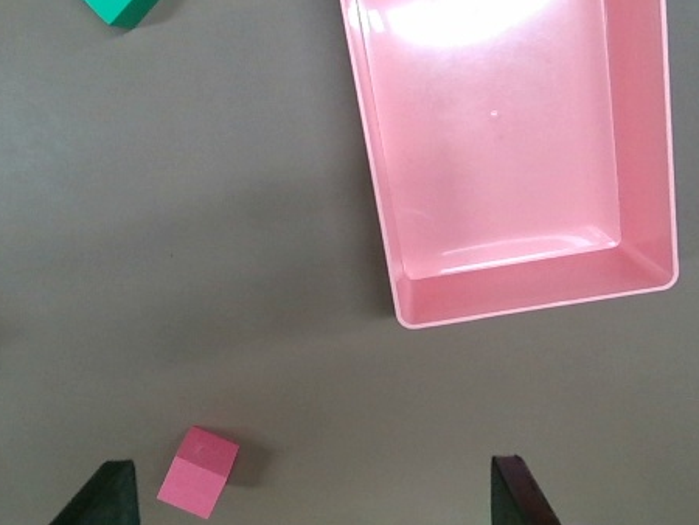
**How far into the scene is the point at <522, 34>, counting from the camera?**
543mm

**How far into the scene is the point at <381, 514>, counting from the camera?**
713mm

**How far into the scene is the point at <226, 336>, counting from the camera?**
654mm

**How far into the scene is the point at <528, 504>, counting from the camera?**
124mm

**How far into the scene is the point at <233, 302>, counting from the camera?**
641mm

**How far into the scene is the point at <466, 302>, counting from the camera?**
554mm

